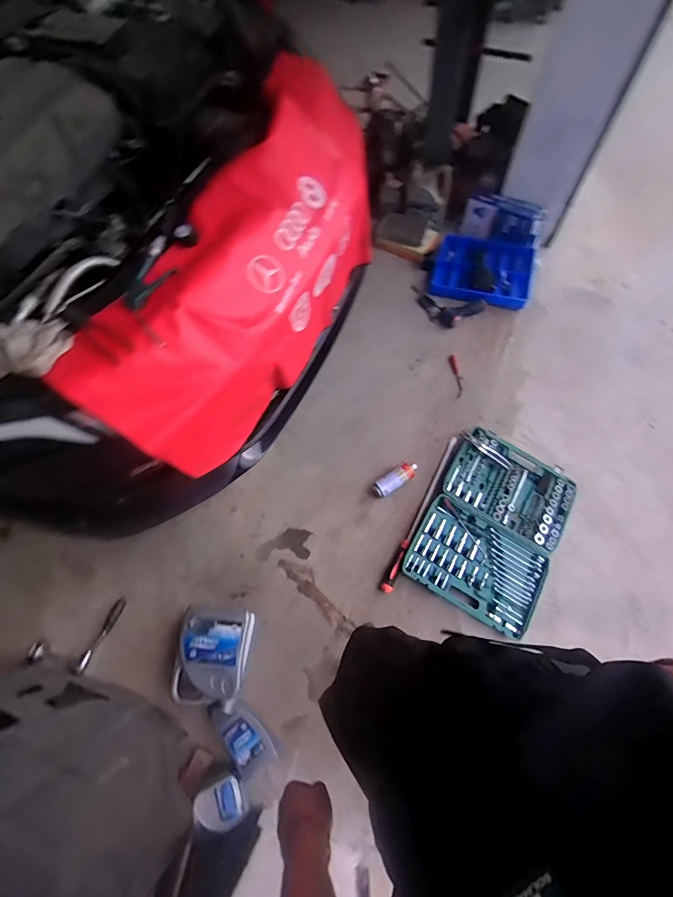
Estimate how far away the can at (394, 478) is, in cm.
149.8
